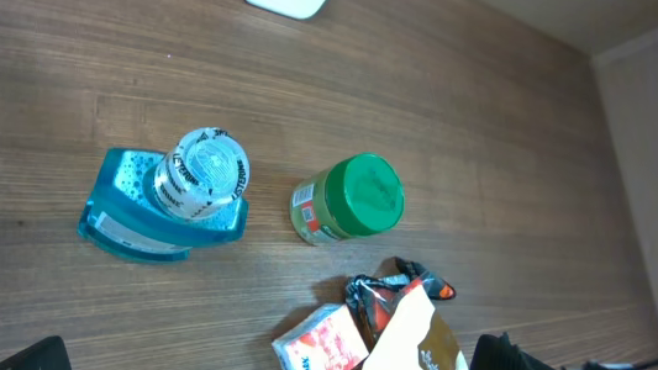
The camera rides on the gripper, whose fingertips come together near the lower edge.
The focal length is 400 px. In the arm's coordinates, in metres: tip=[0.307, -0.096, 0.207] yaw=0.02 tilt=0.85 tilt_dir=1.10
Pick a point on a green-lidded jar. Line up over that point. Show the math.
Green-lidded jar: at (349, 199)
Spot straight below the gripper: (120, 334)
Gap right in the picture ≈ 0.145 m
Gap up in the picture ≈ 0.102 m
Picture right, in the arm's axes = (cos(yaw), sin(yaw)) = (cos(0.02), sin(0.02)) = (1.000, 0.020)
Picture up, in the arm's axes = (-sin(yaw), cos(yaw)) = (-0.020, 1.000)
Move = gap right · picture right + gap up · picture up = 0.145 · (1.000, 0.020) + 0.102 · (-0.020, 1.000) = (0.143, 0.105) m
Goal = tip + move = (0.307, -0.096) + (0.143, 0.105) = (0.450, 0.009) m
Distance to move = √(0.143² + 0.105²) = 0.177 m
Lined up before moving (within 0.02 m)? 0.177 ≥ 0.02, so no
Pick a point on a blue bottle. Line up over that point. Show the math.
Blue bottle: at (166, 207)
Spot straight below the gripper: (120, 334)
Gap right in the picture ≈ -0.010 m (as if seen from straight overhead; perspective puts the point's pixel right of the landing spot)
Gap up in the picture ≈ 0.054 m
Picture right, in the arm's axes = (cos(yaw), sin(yaw)) = (cos(0.02), sin(0.02)) = (1.000, 0.020)
Picture up, in the arm's axes = (-sin(yaw), cos(yaw)) = (-0.020, 1.000)
Move = gap right · picture right + gap up · picture up = -0.010 · (1.000, 0.020) + 0.054 · (-0.020, 1.000) = (-0.011, 0.054) m
Goal = tip + move = (0.307, -0.096) + (-0.011, 0.054) = (0.296, -0.042) m
Distance to move = √((-0.011)² + 0.054²) = 0.055 m
Lined up before moving (within 0.02 m)? 0.055 ≥ 0.02, so no
